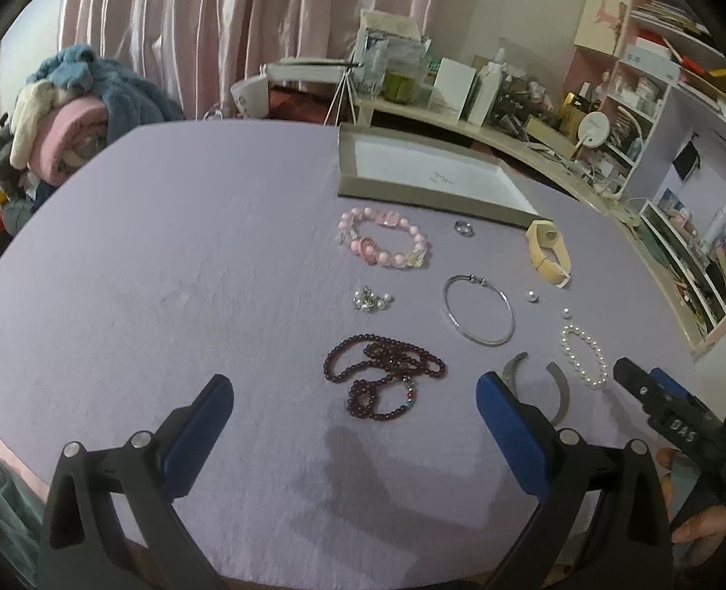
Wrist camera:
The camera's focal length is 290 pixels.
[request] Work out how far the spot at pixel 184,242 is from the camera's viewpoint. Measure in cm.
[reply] approx. 22.6 cm
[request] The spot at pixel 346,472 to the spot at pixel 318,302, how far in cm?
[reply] approx. 12.0 cm
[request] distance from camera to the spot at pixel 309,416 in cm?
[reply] approx. 15.9 cm
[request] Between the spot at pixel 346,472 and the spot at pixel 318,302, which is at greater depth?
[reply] the spot at pixel 318,302
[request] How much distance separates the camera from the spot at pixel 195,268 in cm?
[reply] approx. 21.0 cm
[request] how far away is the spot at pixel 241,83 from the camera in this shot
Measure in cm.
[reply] approx. 54.3 cm
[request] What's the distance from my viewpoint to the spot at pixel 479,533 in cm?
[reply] approx. 12.3 cm
